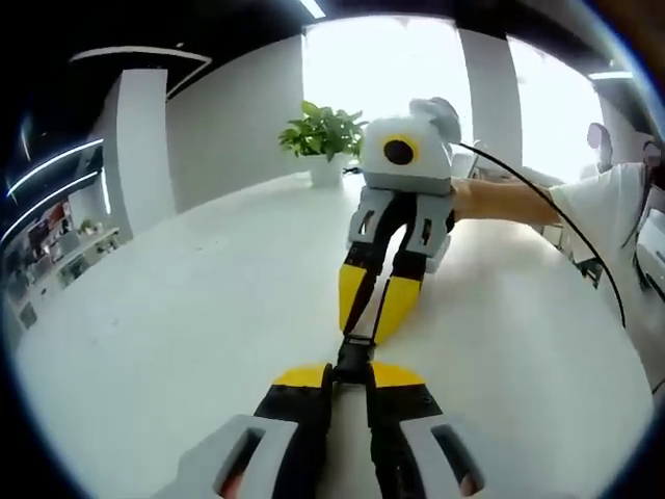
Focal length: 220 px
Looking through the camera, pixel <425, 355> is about 13.7 centimeters away.
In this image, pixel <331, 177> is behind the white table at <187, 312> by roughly 65.2 centimeters.
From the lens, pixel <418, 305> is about 18.6 centimeters away.
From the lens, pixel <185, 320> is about 17.5 centimeters away.
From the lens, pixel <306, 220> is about 42.7 centimeters away.
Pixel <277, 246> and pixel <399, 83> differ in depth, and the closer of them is pixel <277, 246>.
